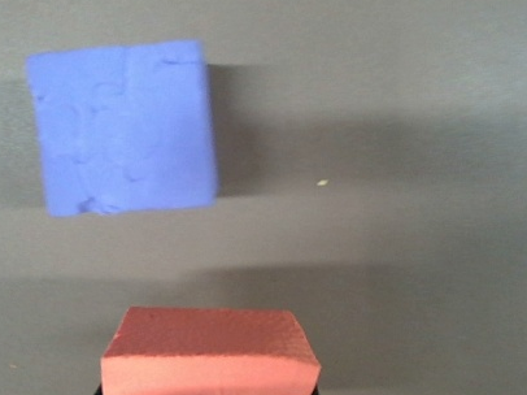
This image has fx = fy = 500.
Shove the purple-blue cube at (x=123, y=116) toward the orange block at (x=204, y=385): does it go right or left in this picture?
Right
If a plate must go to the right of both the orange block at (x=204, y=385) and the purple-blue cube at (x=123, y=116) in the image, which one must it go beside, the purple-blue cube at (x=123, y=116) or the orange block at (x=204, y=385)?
The orange block
